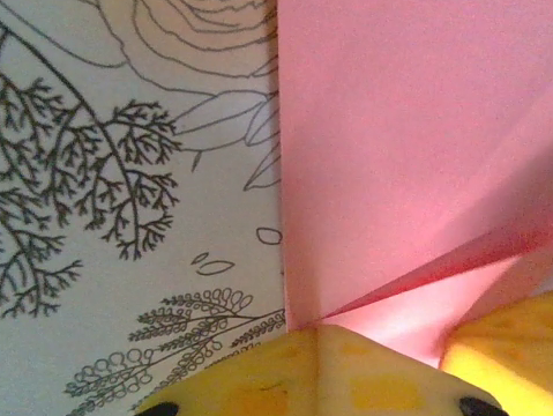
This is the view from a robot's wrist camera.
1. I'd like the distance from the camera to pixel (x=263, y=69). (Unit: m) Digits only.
0.064
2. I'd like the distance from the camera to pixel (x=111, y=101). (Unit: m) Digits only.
0.057
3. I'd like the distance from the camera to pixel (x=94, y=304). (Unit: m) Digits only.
0.068
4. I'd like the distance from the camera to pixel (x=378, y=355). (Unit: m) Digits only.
0.076
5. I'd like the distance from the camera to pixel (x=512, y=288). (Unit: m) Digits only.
0.119
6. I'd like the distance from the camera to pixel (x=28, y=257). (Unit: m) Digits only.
0.061
